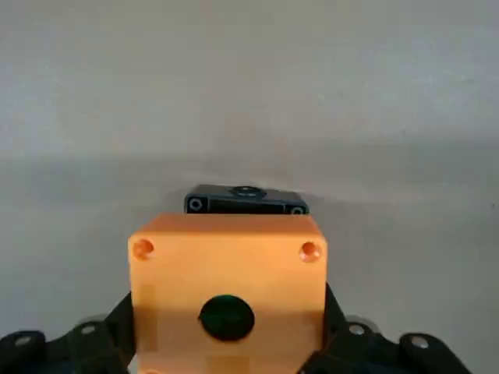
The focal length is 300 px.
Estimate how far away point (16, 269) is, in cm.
21.0
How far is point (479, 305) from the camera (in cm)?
21.1
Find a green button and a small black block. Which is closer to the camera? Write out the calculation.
Green button: at (225, 318), depth ≈ 11.7 cm
Small black block: at (245, 202), depth ≈ 16.7 cm
Compare the depths: 11.7 < 16.7
Closer to the camera: green button
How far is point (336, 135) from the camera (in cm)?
19.0
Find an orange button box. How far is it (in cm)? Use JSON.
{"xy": [225, 256], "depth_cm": 11.3}
